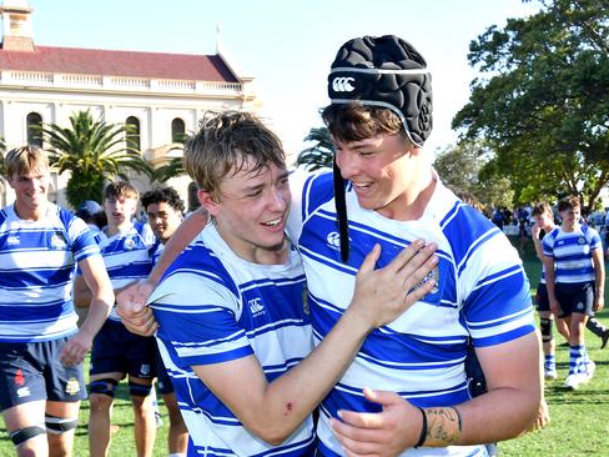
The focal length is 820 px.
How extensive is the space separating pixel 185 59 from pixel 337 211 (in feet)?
262

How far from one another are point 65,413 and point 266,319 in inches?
140

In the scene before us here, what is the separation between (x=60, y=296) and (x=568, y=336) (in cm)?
707

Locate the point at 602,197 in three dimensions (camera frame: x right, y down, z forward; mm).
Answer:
(24024, -2468, 65106)

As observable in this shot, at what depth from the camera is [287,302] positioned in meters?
2.54

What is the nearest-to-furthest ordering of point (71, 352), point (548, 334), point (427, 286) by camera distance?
1. point (427, 286)
2. point (71, 352)
3. point (548, 334)

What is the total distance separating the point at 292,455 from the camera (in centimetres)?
257

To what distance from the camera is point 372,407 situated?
2380 millimetres

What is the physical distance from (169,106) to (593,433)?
7021 cm

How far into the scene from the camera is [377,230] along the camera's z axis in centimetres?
236

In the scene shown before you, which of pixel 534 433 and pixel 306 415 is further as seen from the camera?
pixel 534 433

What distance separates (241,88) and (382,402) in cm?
7714

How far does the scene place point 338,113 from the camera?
2.26 m

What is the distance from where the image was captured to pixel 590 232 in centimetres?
1024

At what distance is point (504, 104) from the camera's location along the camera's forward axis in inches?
1329

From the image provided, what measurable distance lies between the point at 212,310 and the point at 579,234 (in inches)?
341

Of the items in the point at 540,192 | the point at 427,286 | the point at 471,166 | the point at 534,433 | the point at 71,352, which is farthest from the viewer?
the point at 471,166

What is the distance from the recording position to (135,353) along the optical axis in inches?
268

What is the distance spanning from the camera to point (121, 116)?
240 ft

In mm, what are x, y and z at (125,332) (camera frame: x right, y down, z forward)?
(-1478, 861, 6783)

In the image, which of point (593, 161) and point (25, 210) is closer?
point (25, 210)

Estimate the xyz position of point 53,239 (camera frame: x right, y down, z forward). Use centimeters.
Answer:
(-167, 7, 548)
